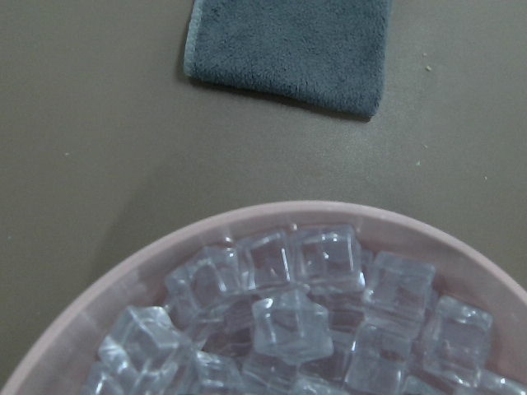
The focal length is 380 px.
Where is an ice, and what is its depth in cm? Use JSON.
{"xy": [291, 331], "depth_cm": 15.1}
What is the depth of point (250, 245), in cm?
16.4
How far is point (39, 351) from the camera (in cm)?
13.5
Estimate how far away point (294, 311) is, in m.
0.154
